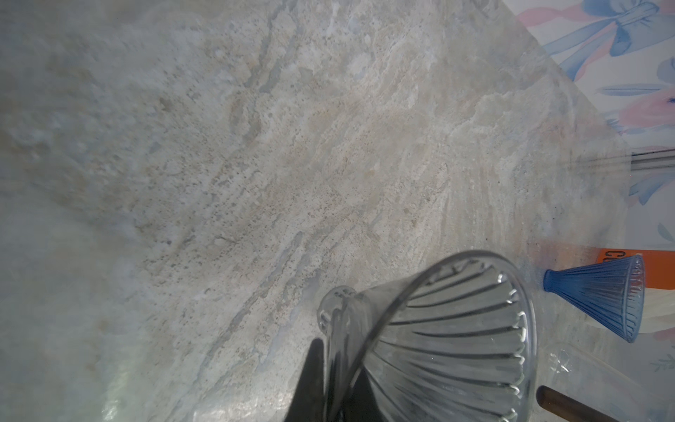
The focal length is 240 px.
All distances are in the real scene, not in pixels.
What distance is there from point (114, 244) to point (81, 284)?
1.9 cm

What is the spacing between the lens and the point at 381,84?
183 millimetres

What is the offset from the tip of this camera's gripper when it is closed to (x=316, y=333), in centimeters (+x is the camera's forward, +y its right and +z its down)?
(6.6, -1.0, 2.4)

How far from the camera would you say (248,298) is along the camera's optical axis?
0.138 m

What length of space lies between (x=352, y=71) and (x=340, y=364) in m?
0.170

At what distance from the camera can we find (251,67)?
0.136 metres

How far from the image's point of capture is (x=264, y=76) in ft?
0.458

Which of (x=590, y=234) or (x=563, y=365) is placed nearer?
(x=563, y=365)

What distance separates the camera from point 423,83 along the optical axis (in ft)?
0.675

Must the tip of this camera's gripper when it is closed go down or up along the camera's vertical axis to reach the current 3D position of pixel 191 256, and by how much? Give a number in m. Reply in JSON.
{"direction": "up", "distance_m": 0.031}

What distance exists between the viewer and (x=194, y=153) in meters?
0.123

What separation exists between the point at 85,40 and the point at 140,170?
0.177 ft

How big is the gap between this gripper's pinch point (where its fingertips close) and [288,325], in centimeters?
6.4

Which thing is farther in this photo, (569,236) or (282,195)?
(569,236)

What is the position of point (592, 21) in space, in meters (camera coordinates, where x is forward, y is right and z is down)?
(0.283, 0.312, -0.217)

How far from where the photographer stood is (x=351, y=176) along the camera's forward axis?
171 mm

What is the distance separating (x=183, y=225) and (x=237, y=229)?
0.026m

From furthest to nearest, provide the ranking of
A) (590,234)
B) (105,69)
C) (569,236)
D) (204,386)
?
(590,234) > (569,236) > (204,386) > (105,69)

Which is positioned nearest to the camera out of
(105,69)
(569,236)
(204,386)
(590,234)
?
(105,69)

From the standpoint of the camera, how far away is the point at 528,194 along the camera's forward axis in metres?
0.308

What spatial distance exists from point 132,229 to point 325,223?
0.103m

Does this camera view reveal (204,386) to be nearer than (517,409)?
No

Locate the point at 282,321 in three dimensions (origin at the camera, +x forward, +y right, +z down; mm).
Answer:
(148, -31, 62)

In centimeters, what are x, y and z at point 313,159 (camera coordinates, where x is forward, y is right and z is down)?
(15.6, -1.3, -3.5)

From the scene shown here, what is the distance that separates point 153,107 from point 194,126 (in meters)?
0.018

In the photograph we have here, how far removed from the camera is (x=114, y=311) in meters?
0.109

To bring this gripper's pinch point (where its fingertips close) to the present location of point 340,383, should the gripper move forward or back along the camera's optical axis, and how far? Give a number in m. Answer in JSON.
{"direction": "back", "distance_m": 0.023}
